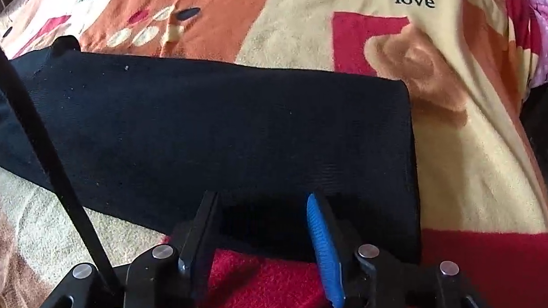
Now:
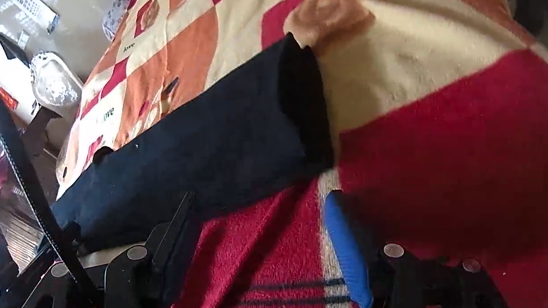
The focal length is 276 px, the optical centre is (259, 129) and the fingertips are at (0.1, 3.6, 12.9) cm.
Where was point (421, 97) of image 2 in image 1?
[488, 232]
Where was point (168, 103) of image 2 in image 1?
[179, 32]
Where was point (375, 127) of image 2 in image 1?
[451, 239]
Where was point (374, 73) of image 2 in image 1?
[460, 182]
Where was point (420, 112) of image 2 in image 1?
[484, 247]
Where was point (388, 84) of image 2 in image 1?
[468, 202]
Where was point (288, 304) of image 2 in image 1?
out of view
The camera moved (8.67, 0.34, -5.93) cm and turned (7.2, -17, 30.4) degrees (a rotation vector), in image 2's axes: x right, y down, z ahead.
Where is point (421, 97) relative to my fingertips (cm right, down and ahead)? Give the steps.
Same point in image 1: (488, 232)
Lens distortion: too large to triangulate
Depth by eye: about 11.8 cm
Right of the camera: about 7.9 cm
Down from the camera: about -1.6 cm
Offset = (right, down, depth) - fingertips = (7.9, -1.6, 11.8) - (0.1, 3.6, 12.9) = (7.8, -5.2, -1.1) cm
Would the fingertips close on that exact spot? no
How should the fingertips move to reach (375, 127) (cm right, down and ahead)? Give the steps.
Same point in image 1: (451, 239)
Lens distortion: too large to triangulate
Depth by eye: about 12.9 cm
Right of the camera: about 5.7 cm
Down from the camera: about -0.1 cm
Offset = (right, down, depth) - fingertips = (5.7, -0.1, 12.9) - (0.1, 3.6, 12.9) = (5.6, -3.7, 0.0) cm
Would the fingertips close on that exact spot? no
